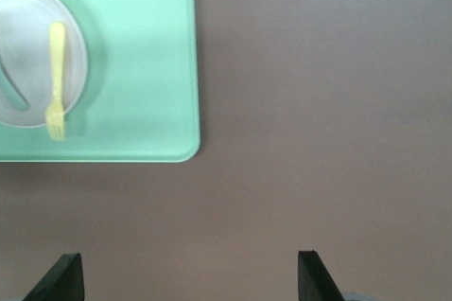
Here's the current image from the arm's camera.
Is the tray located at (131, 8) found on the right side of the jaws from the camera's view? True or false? False.
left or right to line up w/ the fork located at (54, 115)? left
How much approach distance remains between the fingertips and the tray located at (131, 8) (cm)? 32.7
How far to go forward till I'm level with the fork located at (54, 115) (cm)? 33.8
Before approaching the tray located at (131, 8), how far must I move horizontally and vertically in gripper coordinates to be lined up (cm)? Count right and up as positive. [-9.3, 17.1]
